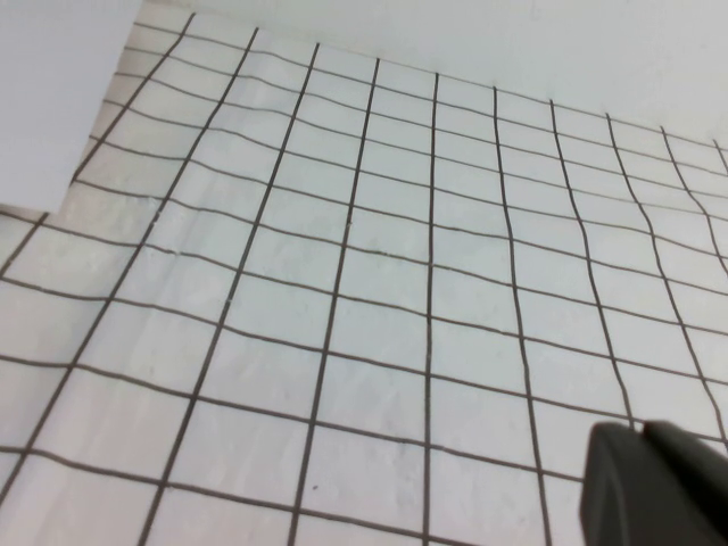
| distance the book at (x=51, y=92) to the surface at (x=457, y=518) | 30 cm |
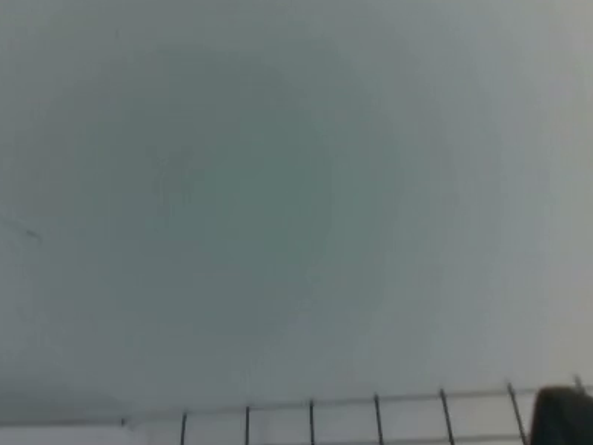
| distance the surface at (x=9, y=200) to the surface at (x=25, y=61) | 10 cm |
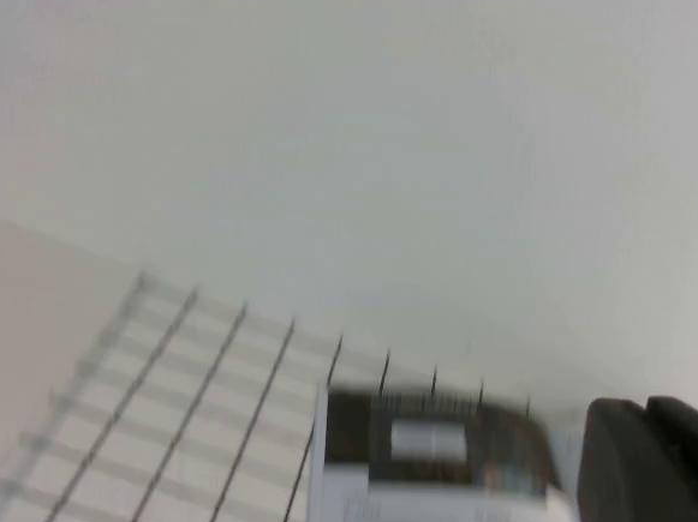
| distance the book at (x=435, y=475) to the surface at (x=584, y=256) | 22 cm |
